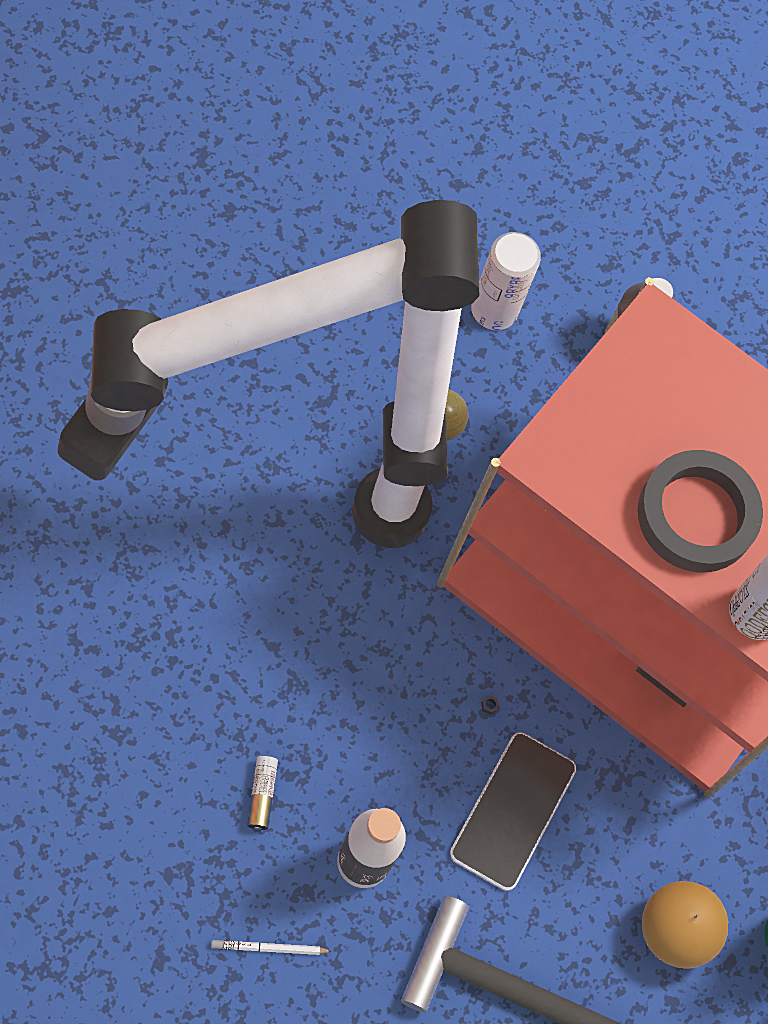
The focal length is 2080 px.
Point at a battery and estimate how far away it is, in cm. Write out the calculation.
Position in the image: (262, 793)
Edges: (257, 829), (267, 756)
Size in the image = √((267 − 257)² + (829 − 756)²) = 74 px
Real size ≈ 7.4 cm
Distance from the camera = focal length × real size / size in the image = 2080 × 7.4 / 74 = 208.0 cm
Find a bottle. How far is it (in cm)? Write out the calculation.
Position in the image: (371, 847)
Edges: (348, 833), (394, 861)
Size in the image = √((394 − 348)² + (861 − 833)²) = 54 px
Real size ≈ 5.0 cm
Distance from the camera = focal length × real size / size in the image = 2080 × 5.0 / 54 = 192.6 cm
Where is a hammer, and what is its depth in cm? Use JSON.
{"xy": [482, 974], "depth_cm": 200.3}
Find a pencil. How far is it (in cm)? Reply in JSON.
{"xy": [268, 947], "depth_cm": 200.5}
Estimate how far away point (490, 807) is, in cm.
208.2
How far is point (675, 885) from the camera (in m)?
2.025
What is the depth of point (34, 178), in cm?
228.5
